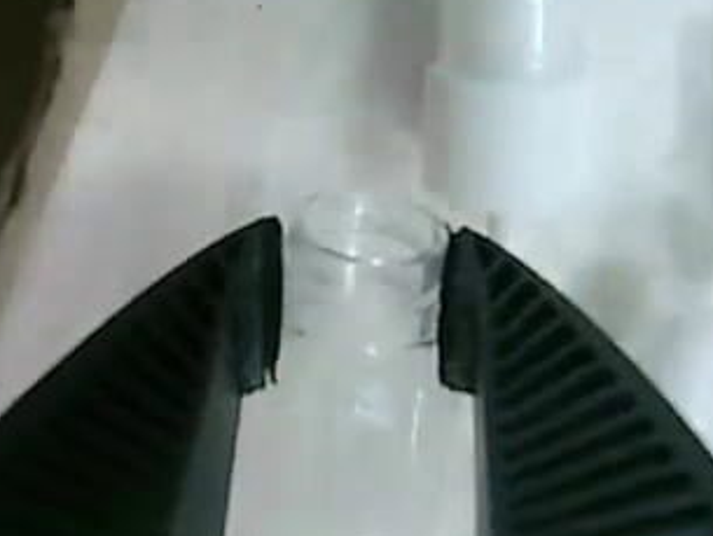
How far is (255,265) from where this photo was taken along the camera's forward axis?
130 mm

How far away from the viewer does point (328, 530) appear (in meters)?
0.18

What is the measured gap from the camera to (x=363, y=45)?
0.15 meters

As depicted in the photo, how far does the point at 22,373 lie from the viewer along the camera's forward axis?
167 millimetres

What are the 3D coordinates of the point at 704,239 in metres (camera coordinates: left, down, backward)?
(-0.055, -0.005, -0.169)

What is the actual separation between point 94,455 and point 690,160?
0.10 meters

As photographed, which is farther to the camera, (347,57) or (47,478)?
(347,57)

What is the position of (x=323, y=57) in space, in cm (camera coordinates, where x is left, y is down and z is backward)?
(0.5, -3.1, -15.4)

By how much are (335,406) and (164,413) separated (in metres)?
0.07

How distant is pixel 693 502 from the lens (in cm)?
9.5

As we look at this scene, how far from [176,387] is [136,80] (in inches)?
2.36

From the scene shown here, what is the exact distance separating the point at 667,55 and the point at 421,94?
0.04 metres

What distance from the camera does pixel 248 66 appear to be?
0.15 metres

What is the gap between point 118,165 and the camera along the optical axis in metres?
0.16

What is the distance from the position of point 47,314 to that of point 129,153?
0.03 metres

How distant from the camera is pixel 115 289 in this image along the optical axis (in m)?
0.16

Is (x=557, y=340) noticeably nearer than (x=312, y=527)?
Yes

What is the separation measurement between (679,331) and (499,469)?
8.4cm

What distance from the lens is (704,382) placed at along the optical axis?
178 millimetres

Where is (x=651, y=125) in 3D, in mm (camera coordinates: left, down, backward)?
(-45, -22, -162)

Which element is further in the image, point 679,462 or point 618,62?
point 618,62
